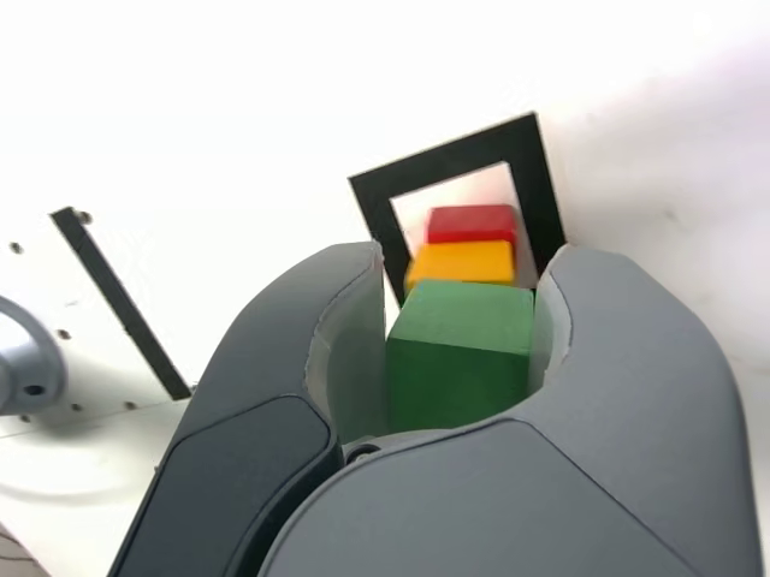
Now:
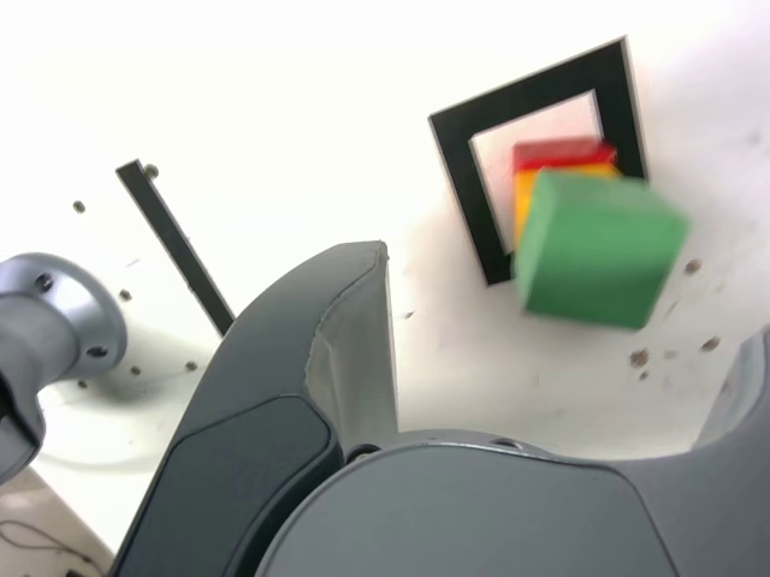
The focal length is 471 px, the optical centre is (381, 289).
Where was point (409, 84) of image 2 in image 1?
[329, 147]
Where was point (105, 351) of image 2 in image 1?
[42, 389]
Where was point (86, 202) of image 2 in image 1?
[22, 244]
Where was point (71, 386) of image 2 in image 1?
[13, 420]
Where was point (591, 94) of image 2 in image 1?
[505, 165]
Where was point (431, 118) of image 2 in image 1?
[351, 179]
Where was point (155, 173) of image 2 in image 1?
[89, 220]
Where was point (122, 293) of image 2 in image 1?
[60, 332]
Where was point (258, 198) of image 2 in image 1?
[187, 249]
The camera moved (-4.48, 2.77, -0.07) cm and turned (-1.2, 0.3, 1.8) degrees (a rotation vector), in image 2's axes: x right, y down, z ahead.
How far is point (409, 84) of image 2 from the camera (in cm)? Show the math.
Match in image 1: (329, 147)
Lens distortion: small
With the camera's turn undone = (329, 147) rotated by (1.2, -0.3, -1.8) degrees = (322, 138)
Disparity in x = 322 - 409 = -87 px
Pixels from centre = 322 - 381 = -59 px
Depth = (focal length * move right - pixels from centre * move ahead) / disparity = (471 * (-4.48) - (-59) * (-0.07)) / (-87) = (-2110.08 - 4.13) / (-87) = -2114.21 / (-87) = 24.3 cm
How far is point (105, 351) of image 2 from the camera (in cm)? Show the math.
Match in image 1: (42, 389)
Lens distortion: small
With the camera's turn undone = (42, 389) rotated by (1.2, -0.3, -1.8) degrees = (43, 390)
Disparity in x = 43 - 105 = -62 px
Pixels from centre = 43 - 381 = -338 px
Depth = (focal length * move right - pixels from centre * move ahead) / disparity = (471 * (-4.48) - (-338) * (-0.07)) / (-62) = (-2110.08 - 23.66) / (-62) = -2133.74 / (-62) = 34.4 cm
